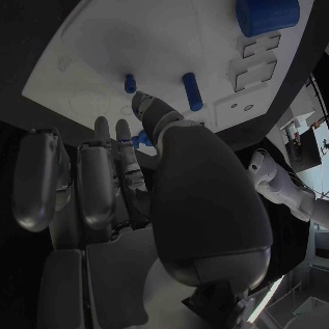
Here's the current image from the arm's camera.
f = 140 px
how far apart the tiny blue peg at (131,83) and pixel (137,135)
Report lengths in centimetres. Roughly 17.1 centimetres
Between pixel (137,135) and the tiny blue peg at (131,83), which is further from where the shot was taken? Pixel (137,135)
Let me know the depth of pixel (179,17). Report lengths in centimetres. Roughly 8.9 centimetres
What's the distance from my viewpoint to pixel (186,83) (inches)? Roughly 5.9 inches
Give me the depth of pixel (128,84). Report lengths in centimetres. Roughly 13.0 centimetres
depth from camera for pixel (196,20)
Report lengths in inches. Roughly 3.7 inches
